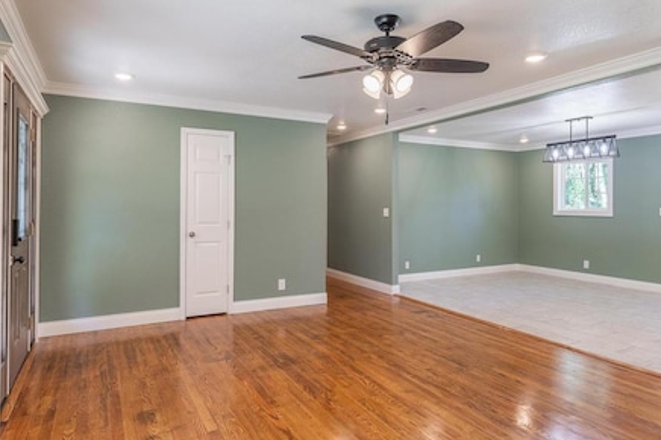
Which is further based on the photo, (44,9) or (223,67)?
(223,67)

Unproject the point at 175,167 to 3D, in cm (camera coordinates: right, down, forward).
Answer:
(-172, -59, 487)

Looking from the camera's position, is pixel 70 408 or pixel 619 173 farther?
pixel 619 173

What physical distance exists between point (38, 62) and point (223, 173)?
205cm

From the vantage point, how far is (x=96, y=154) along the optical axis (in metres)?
4.50

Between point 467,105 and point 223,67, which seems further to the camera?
point 467,105

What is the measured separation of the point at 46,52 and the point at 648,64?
461 centimetres

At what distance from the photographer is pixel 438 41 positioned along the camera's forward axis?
2304 mm

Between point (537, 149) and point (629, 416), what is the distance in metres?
6.16

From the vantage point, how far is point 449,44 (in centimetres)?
310

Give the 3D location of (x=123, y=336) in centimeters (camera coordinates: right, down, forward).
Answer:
(-201, 112, 439)

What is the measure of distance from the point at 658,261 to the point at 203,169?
6470 millimetres

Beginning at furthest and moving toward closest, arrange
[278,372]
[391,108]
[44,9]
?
1. [391,108]
2. [278,372]
3. [44,9]

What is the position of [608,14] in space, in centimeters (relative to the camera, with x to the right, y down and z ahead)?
(171, -126, 256)

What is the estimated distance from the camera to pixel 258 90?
4433 mm

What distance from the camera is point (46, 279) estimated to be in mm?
4354

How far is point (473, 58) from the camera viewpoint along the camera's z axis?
132 inches

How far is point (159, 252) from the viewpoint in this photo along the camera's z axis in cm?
482

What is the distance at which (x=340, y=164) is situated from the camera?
25.0 feet

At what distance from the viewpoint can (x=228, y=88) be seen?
14.4 feet

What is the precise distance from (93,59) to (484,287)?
231 inches

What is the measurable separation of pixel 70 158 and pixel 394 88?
3433 millimetres

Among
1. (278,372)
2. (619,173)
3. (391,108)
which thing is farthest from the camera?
(619,173)
